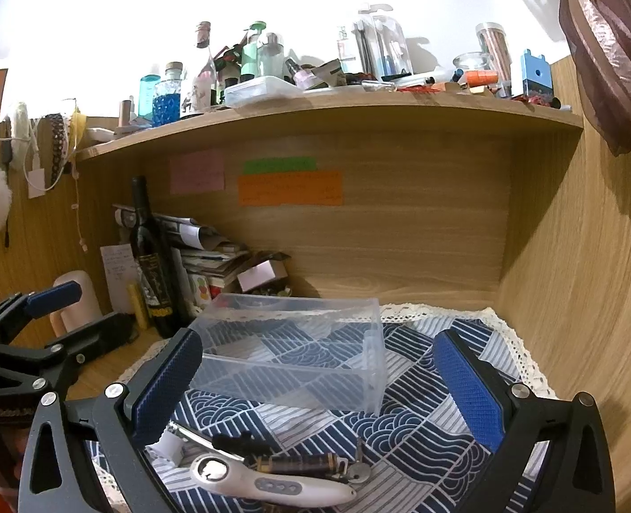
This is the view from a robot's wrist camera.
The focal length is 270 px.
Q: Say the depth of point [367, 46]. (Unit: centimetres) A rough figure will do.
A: Looks like 34 centimetres.
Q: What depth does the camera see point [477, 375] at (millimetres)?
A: The camera is 72 millimetres from point [477, 375].
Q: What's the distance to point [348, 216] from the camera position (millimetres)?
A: Maybe 486 millimetres.
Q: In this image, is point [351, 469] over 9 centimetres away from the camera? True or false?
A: True.
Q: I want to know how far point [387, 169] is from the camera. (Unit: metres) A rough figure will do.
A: Close to 0.44 metres.
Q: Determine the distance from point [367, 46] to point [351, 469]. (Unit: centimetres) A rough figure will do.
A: They're about 57 centimetres apart.
